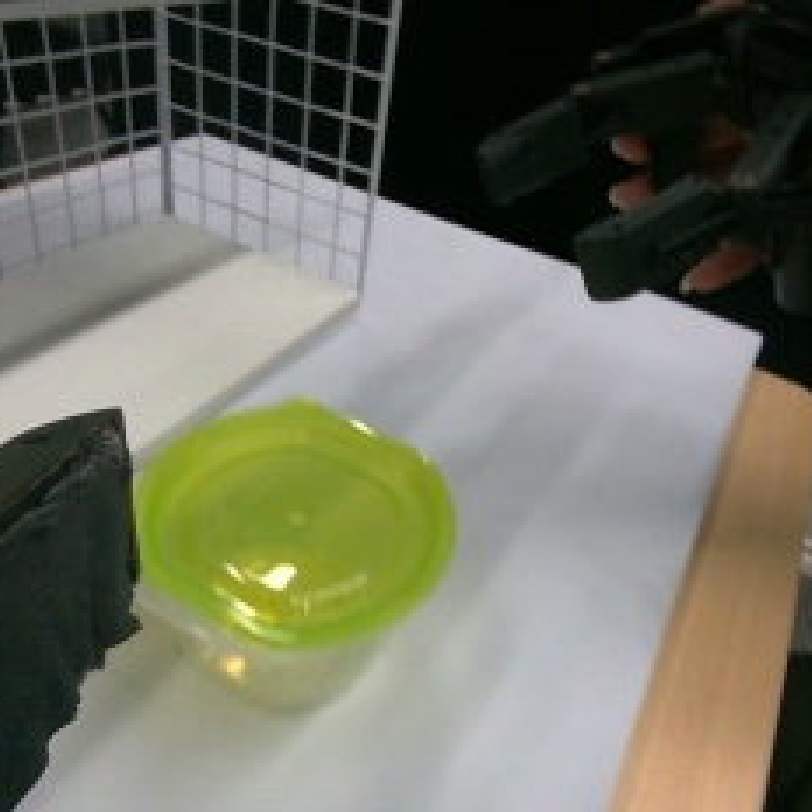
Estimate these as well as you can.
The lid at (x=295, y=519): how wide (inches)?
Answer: Roughly 3.9 inches
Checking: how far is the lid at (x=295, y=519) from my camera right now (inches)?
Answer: Roughly 10.1 inches
